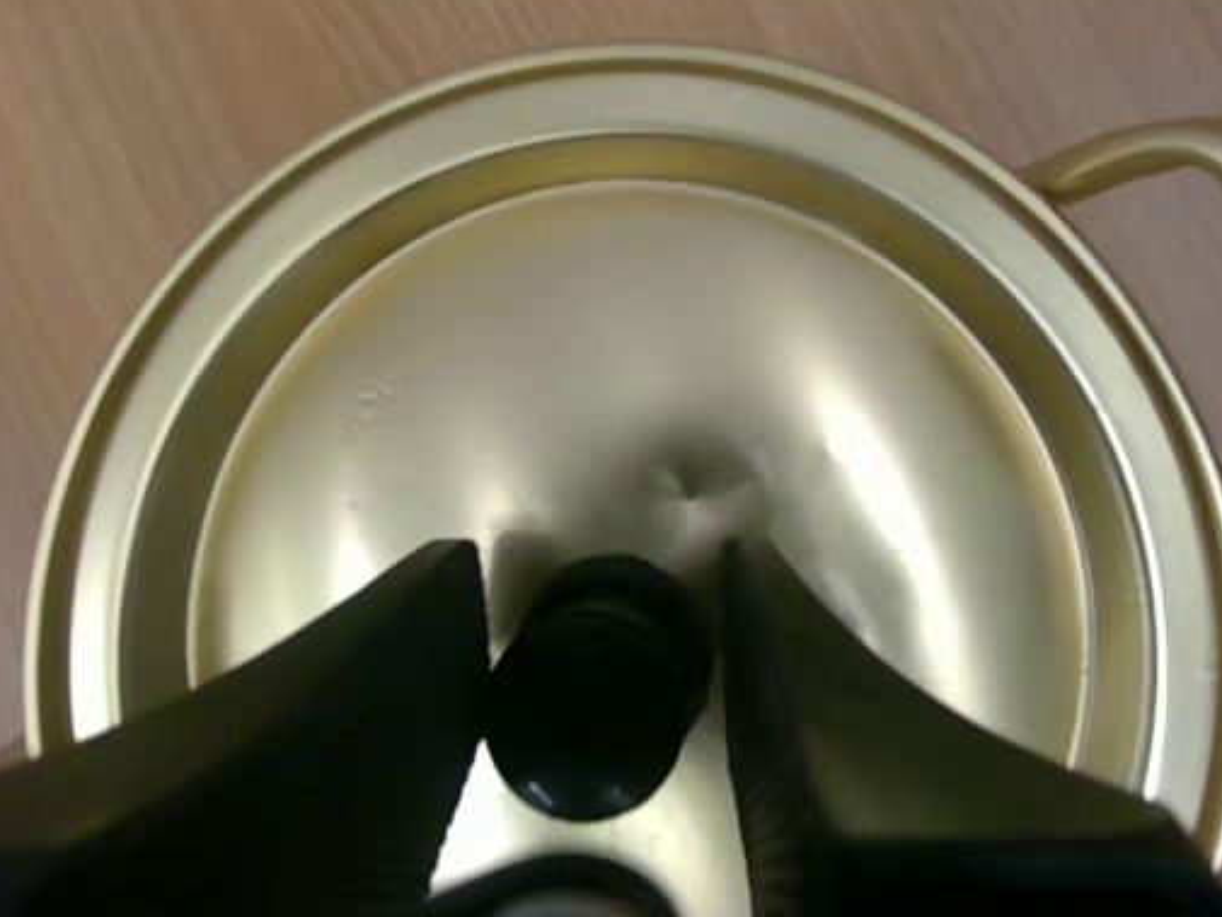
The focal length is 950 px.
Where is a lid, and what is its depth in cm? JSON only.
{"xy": [652, 301], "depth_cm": 14.2}
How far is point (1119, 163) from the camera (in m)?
0.125
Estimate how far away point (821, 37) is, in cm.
21.0
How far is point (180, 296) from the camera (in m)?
0.139
